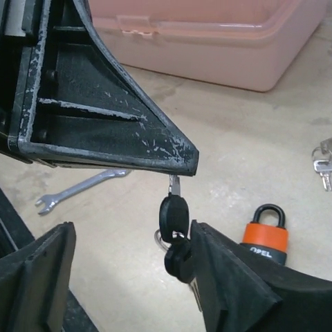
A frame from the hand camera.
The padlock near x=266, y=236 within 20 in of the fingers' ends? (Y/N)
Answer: Y.
